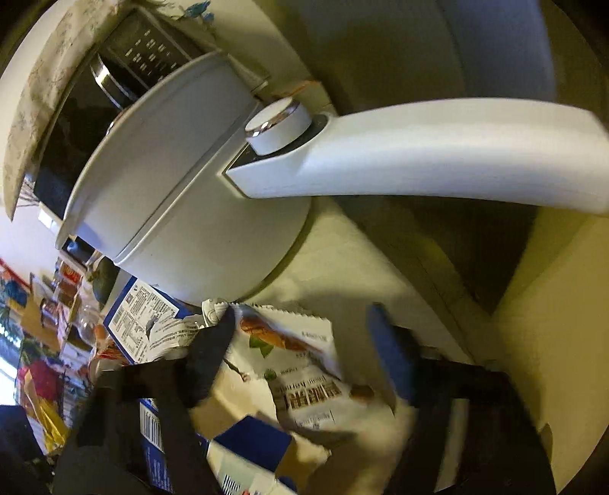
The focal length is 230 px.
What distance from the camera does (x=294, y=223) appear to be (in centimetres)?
19.7

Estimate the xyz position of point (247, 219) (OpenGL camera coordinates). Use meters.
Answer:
(-0.040, 0.021, -0.162)

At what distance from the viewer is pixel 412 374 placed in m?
0.066

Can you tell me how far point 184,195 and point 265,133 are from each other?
0.066 meters

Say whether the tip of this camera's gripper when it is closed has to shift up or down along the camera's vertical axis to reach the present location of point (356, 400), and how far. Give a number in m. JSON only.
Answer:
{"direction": "down", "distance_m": 0.043}

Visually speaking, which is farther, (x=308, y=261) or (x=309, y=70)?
(x=309, y=70)

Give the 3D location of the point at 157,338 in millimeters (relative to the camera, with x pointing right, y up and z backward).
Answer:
(-119, -72, -152)

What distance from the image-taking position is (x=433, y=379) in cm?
6.0

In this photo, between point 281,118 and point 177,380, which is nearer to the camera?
point 177,380

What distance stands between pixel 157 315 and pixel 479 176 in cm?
27.0

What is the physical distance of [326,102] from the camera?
1.427 ft

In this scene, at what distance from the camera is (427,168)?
67 millimetres

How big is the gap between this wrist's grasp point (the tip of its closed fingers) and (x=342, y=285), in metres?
0.050

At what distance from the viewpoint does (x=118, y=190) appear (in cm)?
10.3

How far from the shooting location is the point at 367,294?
156 millimetres

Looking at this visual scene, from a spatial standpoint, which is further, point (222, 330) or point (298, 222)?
point (298, 222)

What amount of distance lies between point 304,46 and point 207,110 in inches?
15.88

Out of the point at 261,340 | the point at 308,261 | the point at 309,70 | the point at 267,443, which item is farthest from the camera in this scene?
the point at 309,70

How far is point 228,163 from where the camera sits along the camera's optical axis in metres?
0.137

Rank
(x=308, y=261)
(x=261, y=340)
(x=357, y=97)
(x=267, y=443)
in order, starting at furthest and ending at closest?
(x=357, y=97), (x=308, y=261), (x=261, y=340), (x=267, y=443)

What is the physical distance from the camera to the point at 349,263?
0.178 meters

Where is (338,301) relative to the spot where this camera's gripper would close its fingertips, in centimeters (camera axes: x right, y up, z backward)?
(2.3, -0.1, -3.5)

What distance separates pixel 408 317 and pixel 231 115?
0.579 feet

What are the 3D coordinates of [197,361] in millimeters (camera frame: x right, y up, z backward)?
(-38, -40, -70)

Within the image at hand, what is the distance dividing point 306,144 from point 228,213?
0.078m

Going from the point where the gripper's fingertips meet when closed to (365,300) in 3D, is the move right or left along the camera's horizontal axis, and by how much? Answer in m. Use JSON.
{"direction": "right", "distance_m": 0.041}

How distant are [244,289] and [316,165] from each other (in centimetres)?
13.5
